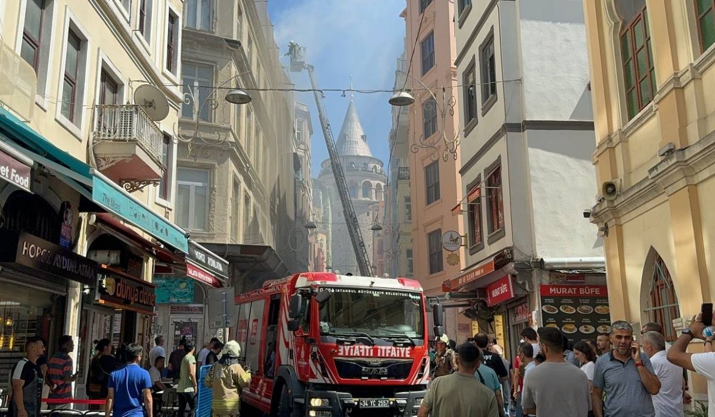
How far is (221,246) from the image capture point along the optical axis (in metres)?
25.2

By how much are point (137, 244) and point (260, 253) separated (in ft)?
33.8

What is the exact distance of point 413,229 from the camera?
35844mm

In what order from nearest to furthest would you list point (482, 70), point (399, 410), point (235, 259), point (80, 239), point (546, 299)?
point (399, 410) < point (80, 239) < point (546, 299) < point (482, 70) < point (235, 259)

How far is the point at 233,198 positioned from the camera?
87.6ft

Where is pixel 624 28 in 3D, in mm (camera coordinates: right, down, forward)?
(5310, -3590, 13156)

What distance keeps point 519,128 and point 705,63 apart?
893cm

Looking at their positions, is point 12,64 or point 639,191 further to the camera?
point 639,191

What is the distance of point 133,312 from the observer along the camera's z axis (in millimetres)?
17547

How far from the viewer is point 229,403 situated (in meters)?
9.80

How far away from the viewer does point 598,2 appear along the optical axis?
1377 cm

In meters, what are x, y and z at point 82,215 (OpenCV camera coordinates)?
(-5.70, 0.15, 13.70)

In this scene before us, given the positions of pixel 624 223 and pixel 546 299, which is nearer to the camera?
pixel 624 223

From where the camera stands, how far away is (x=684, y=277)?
10273 mm

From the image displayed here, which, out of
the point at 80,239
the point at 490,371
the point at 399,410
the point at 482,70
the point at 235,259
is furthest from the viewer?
the point at 235,259

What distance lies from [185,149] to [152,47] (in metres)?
7.76

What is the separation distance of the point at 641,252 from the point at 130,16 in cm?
1286

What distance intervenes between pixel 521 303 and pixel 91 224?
11.7 meters

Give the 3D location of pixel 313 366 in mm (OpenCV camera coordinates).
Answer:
(-746, 2696, 11258)

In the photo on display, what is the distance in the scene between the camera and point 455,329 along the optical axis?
30.4m

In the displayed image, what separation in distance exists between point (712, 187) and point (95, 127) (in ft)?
38.5

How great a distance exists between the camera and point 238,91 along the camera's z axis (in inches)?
722

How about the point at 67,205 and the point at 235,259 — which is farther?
the point at 235,259
